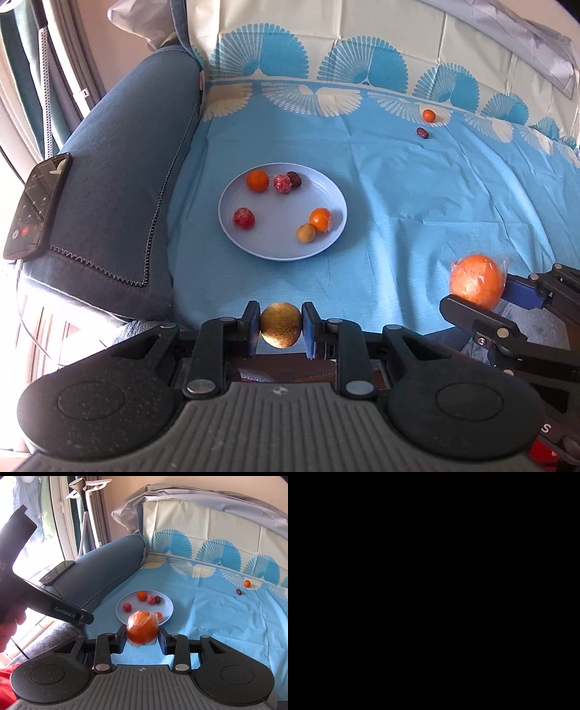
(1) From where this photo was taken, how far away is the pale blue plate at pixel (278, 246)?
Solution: 15.5 inches.
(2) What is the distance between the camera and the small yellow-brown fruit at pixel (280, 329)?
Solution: 5.2 inches.
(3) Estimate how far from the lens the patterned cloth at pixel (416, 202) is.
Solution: 17.8 inches.
